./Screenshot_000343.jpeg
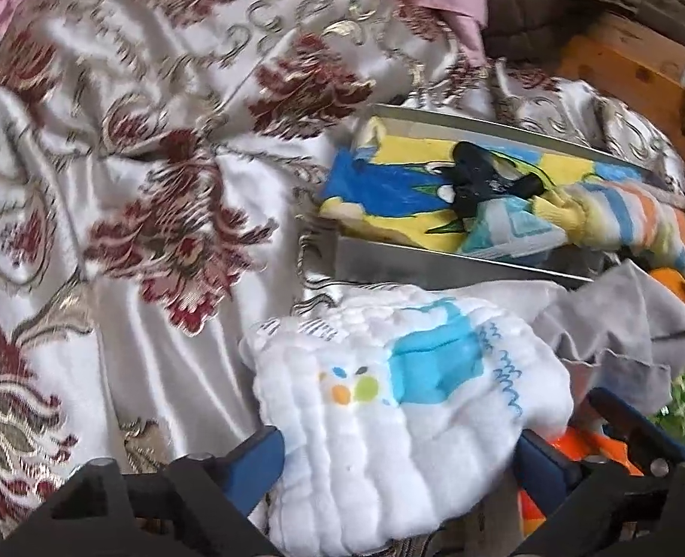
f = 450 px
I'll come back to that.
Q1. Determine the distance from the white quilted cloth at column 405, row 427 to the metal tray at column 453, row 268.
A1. 0.146 m

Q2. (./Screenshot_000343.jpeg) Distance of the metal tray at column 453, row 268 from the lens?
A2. 0.274 m

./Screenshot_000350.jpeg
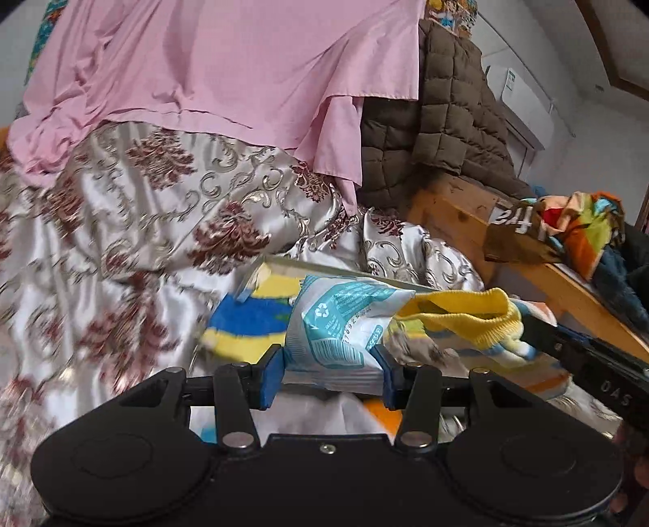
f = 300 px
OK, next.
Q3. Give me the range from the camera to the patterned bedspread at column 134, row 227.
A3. 0.423 m

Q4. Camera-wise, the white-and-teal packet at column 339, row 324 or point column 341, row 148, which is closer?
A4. The white-and-teal packet at column 339, row 324

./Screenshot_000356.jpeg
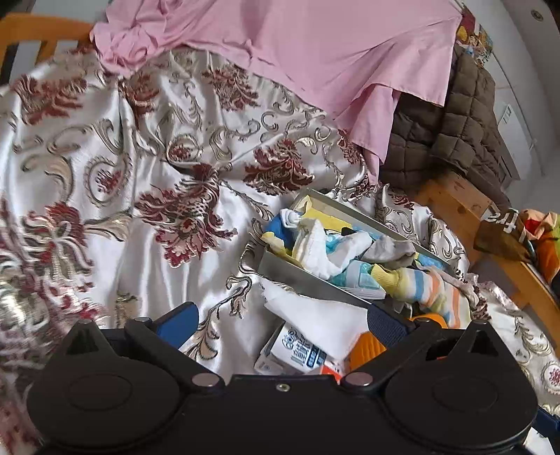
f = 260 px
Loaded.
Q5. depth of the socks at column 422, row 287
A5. 0.280 m

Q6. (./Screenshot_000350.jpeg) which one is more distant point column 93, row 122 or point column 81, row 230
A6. Point column 93, row 122

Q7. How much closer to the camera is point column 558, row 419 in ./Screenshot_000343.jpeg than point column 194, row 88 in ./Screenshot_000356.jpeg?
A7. 0.323 m

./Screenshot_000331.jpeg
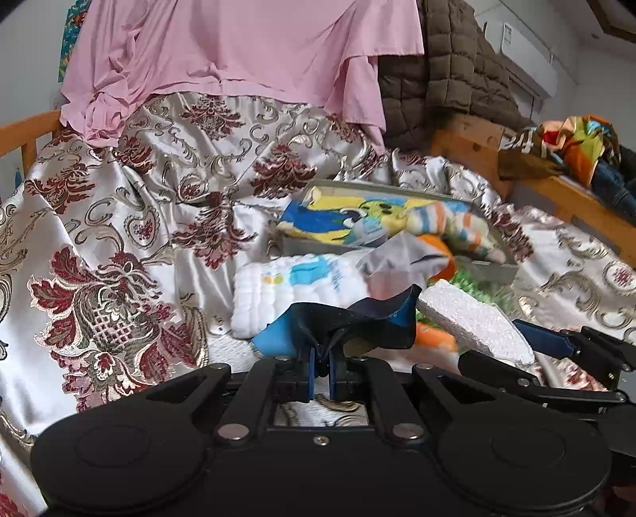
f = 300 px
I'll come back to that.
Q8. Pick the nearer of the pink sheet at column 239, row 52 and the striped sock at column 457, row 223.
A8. The striped sock

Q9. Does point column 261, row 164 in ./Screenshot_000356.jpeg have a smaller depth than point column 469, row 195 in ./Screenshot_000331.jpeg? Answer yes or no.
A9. Yes

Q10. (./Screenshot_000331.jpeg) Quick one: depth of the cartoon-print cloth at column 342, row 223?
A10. 0.512 m

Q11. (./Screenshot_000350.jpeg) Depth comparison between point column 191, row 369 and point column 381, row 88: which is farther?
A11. Point column 381, row 88

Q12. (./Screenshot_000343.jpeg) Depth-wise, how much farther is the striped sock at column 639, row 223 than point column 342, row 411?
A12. 0.101 m

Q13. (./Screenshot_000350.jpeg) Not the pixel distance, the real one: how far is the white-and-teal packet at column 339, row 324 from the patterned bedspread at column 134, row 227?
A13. 0.441 m

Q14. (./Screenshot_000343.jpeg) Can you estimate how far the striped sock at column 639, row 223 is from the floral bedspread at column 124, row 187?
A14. 0.369 m

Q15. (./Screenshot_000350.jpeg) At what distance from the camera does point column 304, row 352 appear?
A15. 0.139 m

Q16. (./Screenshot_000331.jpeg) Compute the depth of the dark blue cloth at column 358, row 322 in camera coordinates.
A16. 0.158 m

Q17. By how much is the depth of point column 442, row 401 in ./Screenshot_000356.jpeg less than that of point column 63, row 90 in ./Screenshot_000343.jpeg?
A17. 0.282 m

